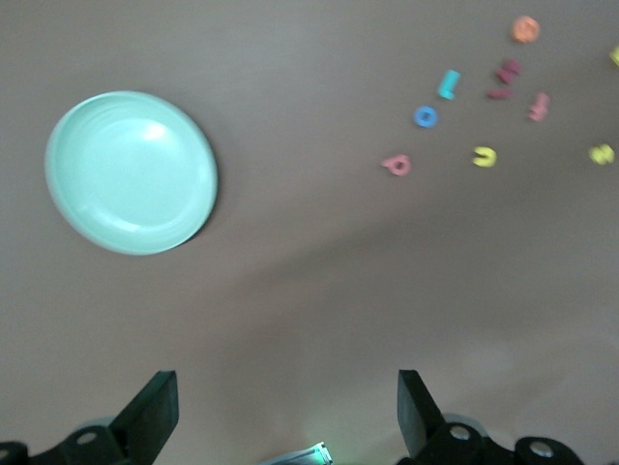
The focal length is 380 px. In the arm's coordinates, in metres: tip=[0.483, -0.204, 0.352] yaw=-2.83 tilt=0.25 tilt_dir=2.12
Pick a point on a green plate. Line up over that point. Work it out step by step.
Green plate: pixel (132, 171)
Where the gripper would land: (288, 197)
Offset right in the image ≈ -0.197 m
Offset up in the image ≈ 0.041 m
Image right, in the arm's axes = (cos(yaw), sin(yaw)) = (cos(-2.83), sin(-2.83)) = (-0.952, -0.307)
Image up, in the arm's axes = (-sin(yaw), cos(yaw)) = (0.307, -0.952)
Move = offset right · image right + offset up · image up = -0.197 · (-0.952, -0.307) + 0.041 · (0.307, -0.952) = (0.200, 0.021) m
Goal = tip + move = (0.483, -0.204) + (0.200, 0.021) = (0.683, -0.183) m
Length of the move = √(0.200² + 0.021²) = 0.201 m
Lined up before moving (within 0.02 m)? 0.201 ≥ 0.02, so no
